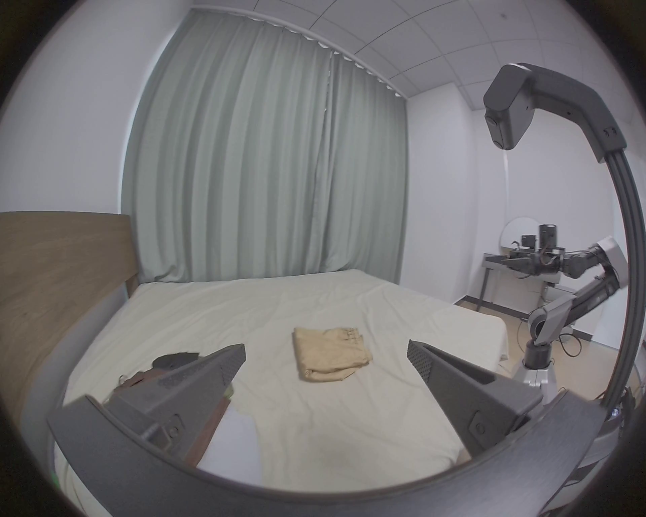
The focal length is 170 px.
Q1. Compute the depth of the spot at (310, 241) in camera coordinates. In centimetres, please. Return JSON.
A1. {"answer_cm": 156.0}

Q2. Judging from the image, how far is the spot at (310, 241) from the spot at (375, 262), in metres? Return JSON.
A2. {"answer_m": 0.923}

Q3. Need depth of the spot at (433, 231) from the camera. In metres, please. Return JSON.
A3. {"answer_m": 1.935}

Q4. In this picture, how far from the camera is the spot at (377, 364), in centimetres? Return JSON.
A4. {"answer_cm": 52.5}

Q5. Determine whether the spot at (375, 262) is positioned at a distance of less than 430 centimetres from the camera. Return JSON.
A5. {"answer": true}

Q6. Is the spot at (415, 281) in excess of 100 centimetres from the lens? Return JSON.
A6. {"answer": true}

